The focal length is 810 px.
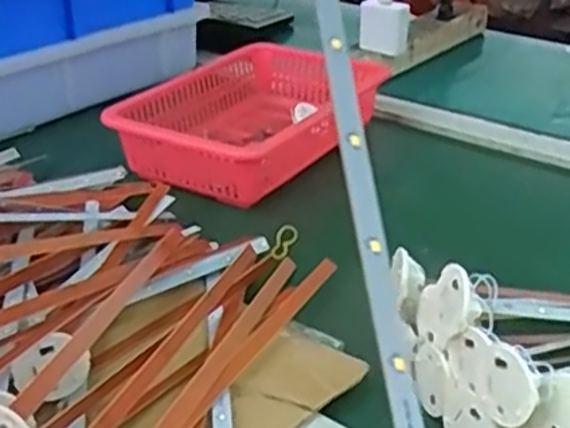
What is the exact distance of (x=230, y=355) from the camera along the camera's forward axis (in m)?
0.46

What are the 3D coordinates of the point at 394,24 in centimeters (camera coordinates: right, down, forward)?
(11.9, -20.6, 88.0)

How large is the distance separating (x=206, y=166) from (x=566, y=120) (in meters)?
0.39

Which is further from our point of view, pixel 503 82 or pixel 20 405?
pixel 503 82

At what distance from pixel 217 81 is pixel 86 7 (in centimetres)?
15.6

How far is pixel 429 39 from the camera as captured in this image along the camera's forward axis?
0.98 metres

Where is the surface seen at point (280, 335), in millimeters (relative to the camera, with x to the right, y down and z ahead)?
(-3, 74, 490)

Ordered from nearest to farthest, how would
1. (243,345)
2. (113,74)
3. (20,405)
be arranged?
(20,405) → (243,345) → (113,74)

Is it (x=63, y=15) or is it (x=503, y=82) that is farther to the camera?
(x=503, y=82)

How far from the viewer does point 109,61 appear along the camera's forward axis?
866 mm

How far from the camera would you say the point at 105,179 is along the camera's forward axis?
2.193 feet

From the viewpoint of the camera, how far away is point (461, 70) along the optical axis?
0.99 metres

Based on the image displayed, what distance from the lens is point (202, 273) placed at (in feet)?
1.79

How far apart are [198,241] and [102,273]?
0.329ft

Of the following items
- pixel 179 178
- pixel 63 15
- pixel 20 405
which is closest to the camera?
pixel 20 405

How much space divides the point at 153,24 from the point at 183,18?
41 mm

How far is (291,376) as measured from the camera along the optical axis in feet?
1.52

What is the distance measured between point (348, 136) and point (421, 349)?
0.25 metres

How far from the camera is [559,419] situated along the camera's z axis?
378mm

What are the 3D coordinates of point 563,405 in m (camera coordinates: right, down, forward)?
(0.130, 0.089, 0.376)

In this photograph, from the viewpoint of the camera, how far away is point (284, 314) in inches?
20.30

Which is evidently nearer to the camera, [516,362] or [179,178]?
[516,362]

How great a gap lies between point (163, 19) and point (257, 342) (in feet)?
1.71
